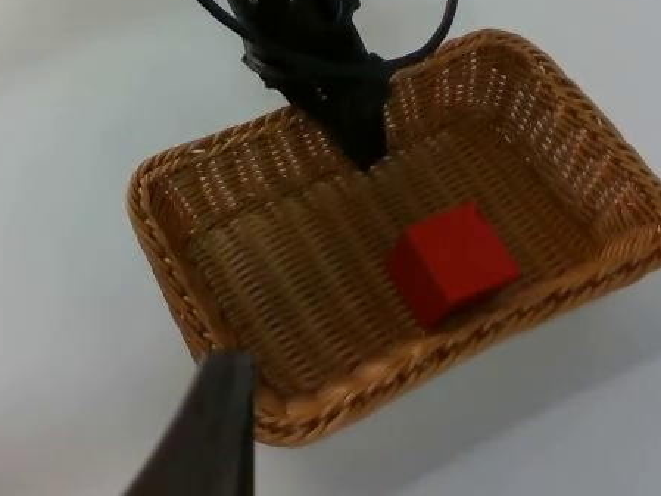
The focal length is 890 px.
Measure the width of the red cube at pixel (449, 262) from the image. (Unit: mm)
About 66 mm
What distance is the red cube at pixel (449, 262) from the camera at? (Unit: mm)
About 504 mm
What's the range from the camera to the basket at pixel (298, 414)? (Unit: mm)
About 471 mm
